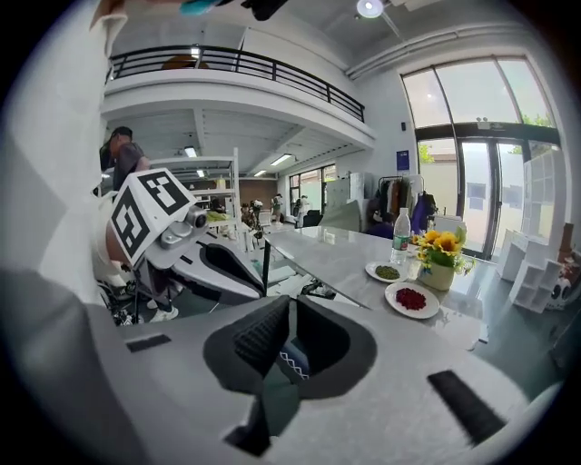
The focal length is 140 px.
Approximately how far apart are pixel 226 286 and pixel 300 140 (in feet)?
13.413

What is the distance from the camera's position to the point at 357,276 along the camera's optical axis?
433 mm

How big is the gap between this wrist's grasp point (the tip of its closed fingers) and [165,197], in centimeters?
15.3

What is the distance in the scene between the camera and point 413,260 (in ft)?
1.592

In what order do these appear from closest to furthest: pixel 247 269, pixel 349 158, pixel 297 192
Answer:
pixel 247 269, pixel 349 158, pixel 297 192

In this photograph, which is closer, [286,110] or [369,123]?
[286,110]

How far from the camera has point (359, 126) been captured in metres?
2.438

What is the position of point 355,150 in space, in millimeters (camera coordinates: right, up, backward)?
(1826, 2265, -3443)

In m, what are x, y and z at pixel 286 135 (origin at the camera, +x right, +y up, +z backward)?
(-0.143, 2.301, -3.015)

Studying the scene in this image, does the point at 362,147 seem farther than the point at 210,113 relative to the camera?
Yes

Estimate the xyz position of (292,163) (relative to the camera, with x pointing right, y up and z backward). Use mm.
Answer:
(24, 2668, -5335)

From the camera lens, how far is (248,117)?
2182 millimetres

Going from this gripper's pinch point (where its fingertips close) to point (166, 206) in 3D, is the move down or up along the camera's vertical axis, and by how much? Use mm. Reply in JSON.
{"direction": "up", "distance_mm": 75}

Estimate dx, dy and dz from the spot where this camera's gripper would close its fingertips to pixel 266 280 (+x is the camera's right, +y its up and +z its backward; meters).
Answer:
(-0.211, -0.385, -1.004)

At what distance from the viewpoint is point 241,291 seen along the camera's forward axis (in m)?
0.134

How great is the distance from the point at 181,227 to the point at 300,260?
509mm

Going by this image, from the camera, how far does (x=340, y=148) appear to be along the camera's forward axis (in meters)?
3.848

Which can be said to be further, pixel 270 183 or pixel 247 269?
pixel 270 183

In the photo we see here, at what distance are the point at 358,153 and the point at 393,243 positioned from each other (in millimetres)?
3957

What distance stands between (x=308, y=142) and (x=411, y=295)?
4183 mm

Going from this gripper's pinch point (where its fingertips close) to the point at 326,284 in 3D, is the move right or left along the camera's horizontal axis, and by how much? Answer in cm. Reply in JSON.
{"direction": "right", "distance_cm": 11.6}

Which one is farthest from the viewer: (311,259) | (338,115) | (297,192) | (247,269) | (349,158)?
(297,192)

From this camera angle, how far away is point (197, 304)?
116.1 cm

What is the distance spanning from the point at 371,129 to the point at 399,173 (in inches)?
51.90

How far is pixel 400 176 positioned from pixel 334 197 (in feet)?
6.317

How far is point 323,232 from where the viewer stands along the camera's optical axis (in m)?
1.059

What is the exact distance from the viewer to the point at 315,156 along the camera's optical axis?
4.792 m
